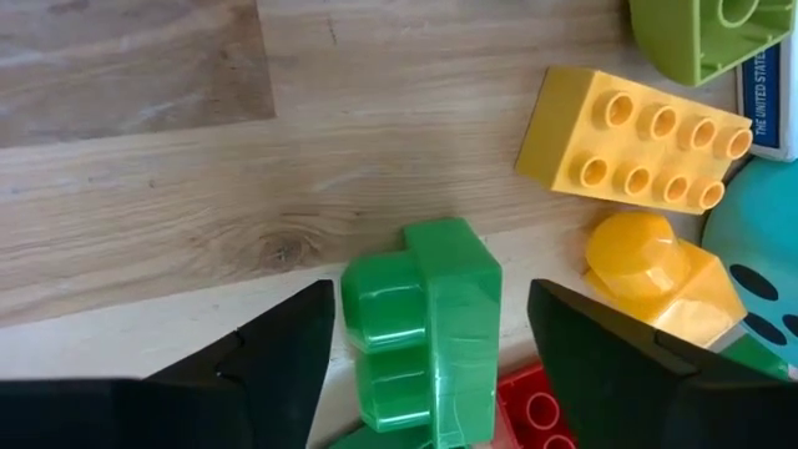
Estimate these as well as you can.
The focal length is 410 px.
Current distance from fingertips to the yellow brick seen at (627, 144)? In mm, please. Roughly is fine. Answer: 67 mm
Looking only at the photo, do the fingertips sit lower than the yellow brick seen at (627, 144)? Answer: yes
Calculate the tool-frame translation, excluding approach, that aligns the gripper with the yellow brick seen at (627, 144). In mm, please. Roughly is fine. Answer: right 52 mm and up 39 mm
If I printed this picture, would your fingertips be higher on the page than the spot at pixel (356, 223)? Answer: no
